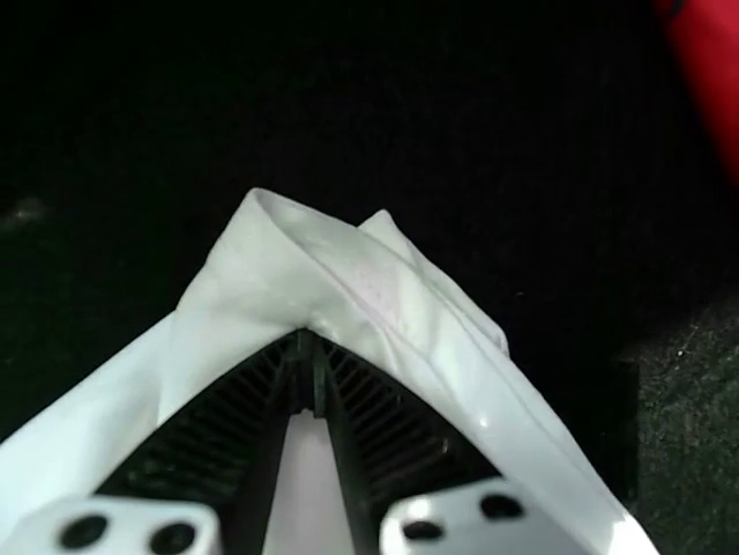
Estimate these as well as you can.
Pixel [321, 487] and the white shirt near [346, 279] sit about 5.7 cm from each other.
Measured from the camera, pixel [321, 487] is 14.4 cm away.
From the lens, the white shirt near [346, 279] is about 14.3 cm away.
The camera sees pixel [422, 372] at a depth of 14.3 cm.
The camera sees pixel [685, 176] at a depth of 12.8 cm.
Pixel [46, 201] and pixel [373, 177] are 7.6 cm apart.
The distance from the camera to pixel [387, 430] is 11.2 cm.
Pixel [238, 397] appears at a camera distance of 11.9 cm.
